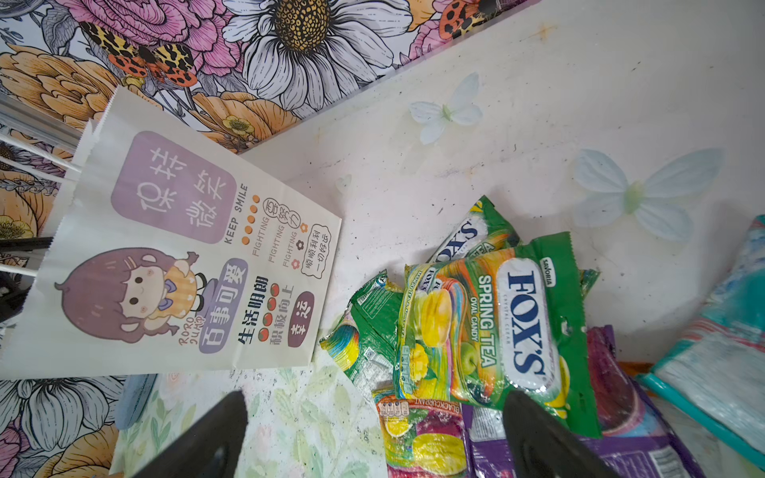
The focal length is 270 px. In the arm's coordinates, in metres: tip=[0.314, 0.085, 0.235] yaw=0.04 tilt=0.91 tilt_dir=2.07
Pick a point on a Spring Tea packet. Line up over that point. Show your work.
Spring Tea packet: at (488, 332)
Where the gripper would land: (468, 372)
Error right in the picture ≈ 0.019 m
Error up in the picture ≈ 0.030 m
Picture right, in the arm's axes = (cos(yaw), sin(yaw)) = (cos(0.04), sin(0.04)) = (0.999, 0.040)
Picture up, in the arm's axes = (-sin(yaw), cos(yaw)) = (-0.040, 0.999)
Move = error right * picture right + error up * picture up = 0.019 * (0.999, 0.040) + 0.030 * (-0.040, 0.999) = (0.018, 0.031) m
Goal = tip + move = (0.314, 0.085) + (0.018, 0.031) = (0.332, 0.116) m
Distance to move = sqrt(0.018^2 + 0.031^2) = 0.036 m
Already lined up (within 0.02 m)? 0.036 >= 0.02, so no
